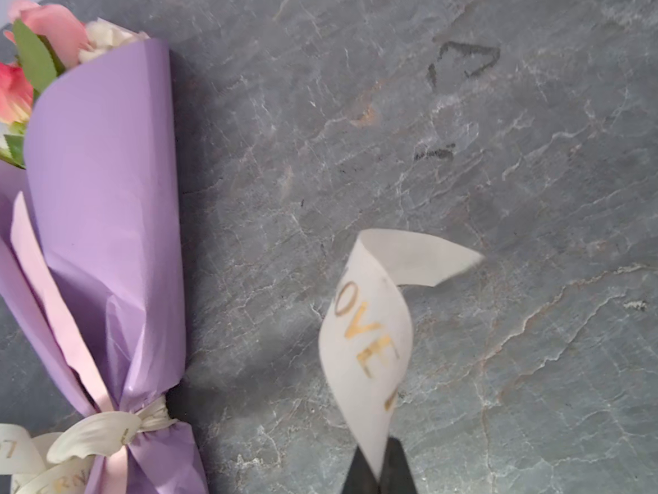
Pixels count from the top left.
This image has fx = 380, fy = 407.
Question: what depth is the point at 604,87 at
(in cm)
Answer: 20.8 cm.

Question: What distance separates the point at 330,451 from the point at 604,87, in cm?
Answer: 27.2 cm.

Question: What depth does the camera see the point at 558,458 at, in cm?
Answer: 19.0 cm.

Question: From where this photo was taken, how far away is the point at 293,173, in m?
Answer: 0.296 m.

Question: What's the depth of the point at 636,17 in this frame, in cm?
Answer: 20.6 cm.

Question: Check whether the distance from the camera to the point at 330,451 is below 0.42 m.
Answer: Yep.

